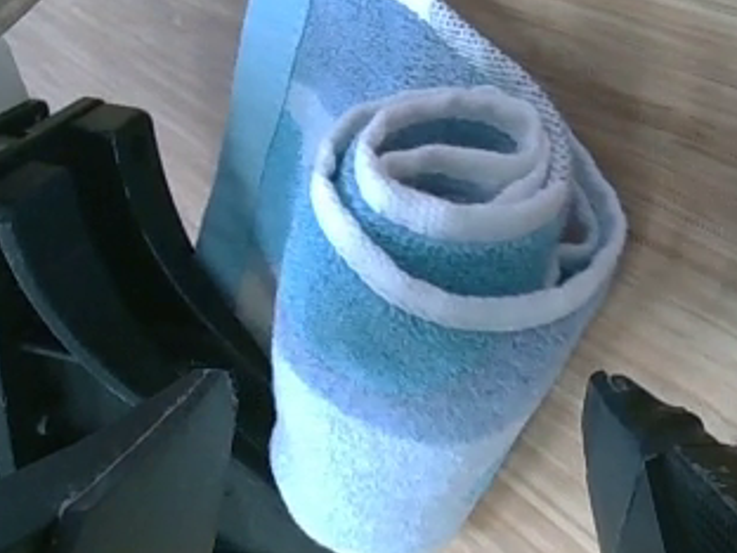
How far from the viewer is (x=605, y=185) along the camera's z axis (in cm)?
16.3

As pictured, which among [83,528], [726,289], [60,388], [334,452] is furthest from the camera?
[60,388]

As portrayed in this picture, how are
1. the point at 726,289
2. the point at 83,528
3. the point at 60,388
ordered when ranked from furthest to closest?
the point at 60,388
the point at 726,289
the point at 83,528

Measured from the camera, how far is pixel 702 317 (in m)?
0.162

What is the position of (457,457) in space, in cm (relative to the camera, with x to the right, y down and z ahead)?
(1.7, 3.4, 17.6)

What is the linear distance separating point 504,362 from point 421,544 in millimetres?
67

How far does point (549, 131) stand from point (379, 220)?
3.6cm

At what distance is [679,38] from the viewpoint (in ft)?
0.487

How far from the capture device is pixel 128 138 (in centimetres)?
22.3

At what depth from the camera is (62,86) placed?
0.427 m

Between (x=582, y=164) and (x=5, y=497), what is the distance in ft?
0.366

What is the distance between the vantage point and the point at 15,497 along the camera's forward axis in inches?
3.69

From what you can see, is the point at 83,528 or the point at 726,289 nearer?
the point at 83,528

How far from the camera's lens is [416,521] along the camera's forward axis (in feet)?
0.644

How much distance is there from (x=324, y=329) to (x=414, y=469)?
3.6 cm

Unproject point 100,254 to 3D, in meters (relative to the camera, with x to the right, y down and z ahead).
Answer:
(-0.061, -0.005, 0.214)

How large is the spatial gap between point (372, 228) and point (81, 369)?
97 mm

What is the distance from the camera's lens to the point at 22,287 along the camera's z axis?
192 millimetres

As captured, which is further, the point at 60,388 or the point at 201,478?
the point at 60,388

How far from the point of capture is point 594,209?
0.163 meters

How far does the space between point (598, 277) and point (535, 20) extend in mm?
53

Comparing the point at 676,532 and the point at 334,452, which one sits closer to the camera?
the point at 676,532

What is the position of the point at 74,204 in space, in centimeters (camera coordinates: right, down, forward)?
(-6.3, -1.5, 20.3)
